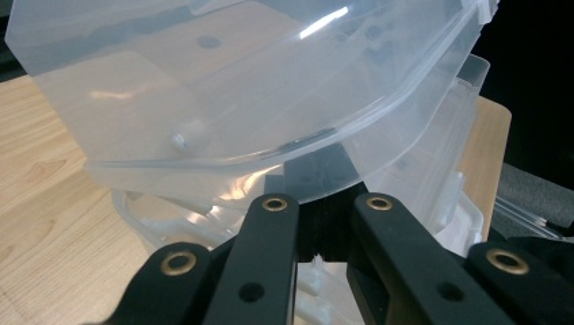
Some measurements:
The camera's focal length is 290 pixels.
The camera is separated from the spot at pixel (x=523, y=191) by 1198 mm.
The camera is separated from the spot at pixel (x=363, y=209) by 75 mm.
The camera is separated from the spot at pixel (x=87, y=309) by 224 mm.
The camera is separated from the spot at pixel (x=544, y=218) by 1110 mm.
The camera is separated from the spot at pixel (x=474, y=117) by 478 mm.
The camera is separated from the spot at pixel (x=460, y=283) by 51 mm.
